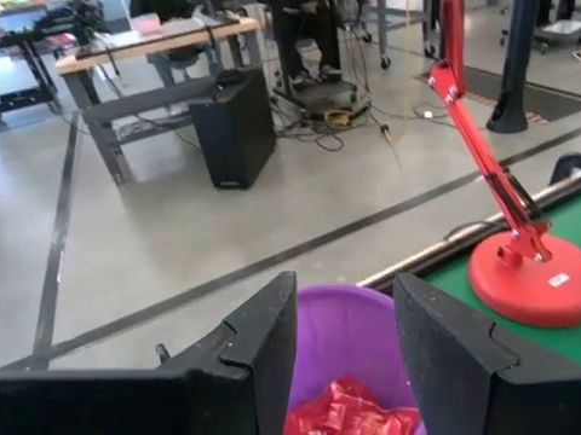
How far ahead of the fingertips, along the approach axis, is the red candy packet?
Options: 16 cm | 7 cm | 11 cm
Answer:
16 cm
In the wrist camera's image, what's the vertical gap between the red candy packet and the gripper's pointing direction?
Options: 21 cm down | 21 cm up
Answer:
21 cm down
